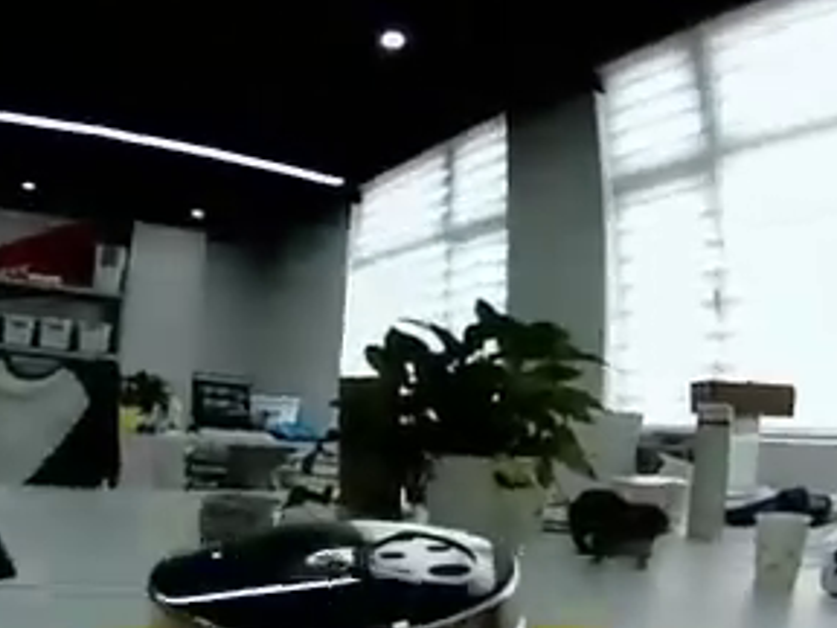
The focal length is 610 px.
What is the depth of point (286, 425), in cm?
366.6
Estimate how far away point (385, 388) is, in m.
1.055
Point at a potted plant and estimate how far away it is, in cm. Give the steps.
Position in the image: (480, 405)
Opposite edges: (387, 446), (598, 404)
Size in the image = sqrt((598 - 387)^2 + (446 - 404)^2) = 215 px
Actual size ≈ 33.8 cm
Depth = focal length * actual size / size in the image = 610 * 33.8 / 215 = 95.9 cm
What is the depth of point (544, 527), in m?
0.985
